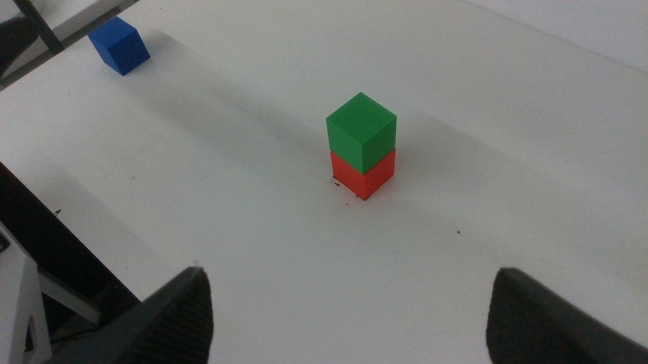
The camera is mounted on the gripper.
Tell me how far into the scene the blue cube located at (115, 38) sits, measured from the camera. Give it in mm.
626 mm.
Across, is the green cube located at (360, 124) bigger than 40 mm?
Yes.
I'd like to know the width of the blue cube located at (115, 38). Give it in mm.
63 mm.
